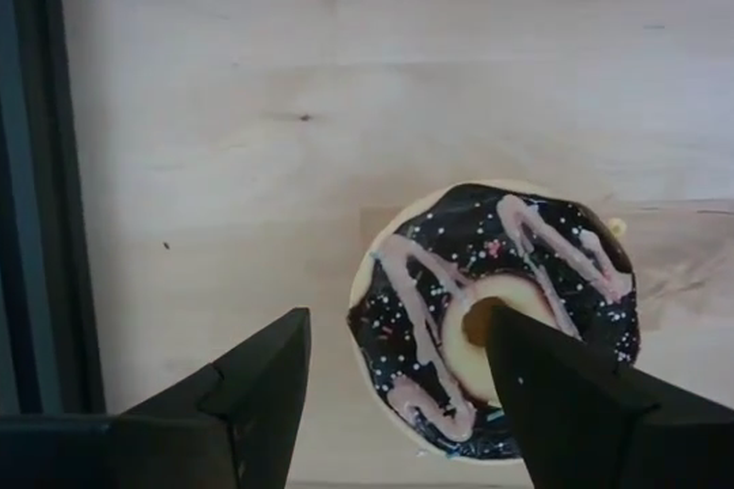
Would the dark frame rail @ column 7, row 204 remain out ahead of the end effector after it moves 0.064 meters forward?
no
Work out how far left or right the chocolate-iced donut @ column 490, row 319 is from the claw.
0.8 inches right
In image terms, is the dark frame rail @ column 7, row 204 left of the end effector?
yes
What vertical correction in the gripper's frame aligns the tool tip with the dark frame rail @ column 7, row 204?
0.9 inches up
